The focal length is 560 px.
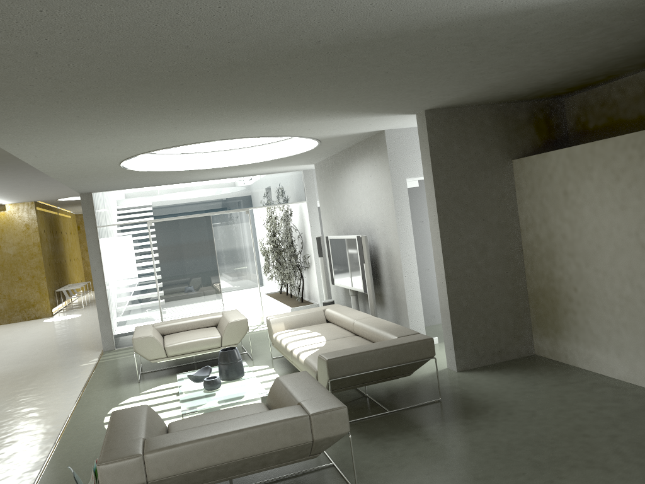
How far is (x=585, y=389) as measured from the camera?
189 inches

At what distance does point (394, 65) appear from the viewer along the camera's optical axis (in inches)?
147

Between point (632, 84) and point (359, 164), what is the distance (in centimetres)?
338

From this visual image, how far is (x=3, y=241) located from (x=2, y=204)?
101 cm

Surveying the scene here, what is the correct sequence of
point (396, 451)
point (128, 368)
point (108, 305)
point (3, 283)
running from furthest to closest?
point (3, 283)
point (108, 305)
point (128, 368)
point (396, 451)

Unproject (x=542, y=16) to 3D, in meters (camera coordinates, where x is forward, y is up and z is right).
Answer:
(3.09, 1.25, 1.22)

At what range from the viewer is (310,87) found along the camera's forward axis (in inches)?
160

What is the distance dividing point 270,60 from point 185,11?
0.92m

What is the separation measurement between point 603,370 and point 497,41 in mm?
3245

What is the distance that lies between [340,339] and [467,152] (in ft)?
7.87

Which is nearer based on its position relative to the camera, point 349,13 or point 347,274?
point 349,13

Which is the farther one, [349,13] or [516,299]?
[516,299]

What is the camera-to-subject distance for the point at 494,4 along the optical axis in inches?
110

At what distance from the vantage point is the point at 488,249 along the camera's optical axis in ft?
19.2

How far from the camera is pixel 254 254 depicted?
10.2 metres

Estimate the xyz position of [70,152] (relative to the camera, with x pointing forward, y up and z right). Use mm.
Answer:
(5368, 863, -2424)

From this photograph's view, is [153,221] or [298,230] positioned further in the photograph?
[298,230]

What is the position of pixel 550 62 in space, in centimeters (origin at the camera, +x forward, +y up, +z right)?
(427, 137, 174)

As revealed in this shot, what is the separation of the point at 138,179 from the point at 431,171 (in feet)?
15.6

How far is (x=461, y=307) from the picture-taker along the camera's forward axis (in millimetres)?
5770

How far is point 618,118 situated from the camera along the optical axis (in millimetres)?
5461

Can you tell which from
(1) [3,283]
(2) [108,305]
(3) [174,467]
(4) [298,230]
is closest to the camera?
(3) [174,467]

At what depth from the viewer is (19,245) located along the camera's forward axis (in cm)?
1556
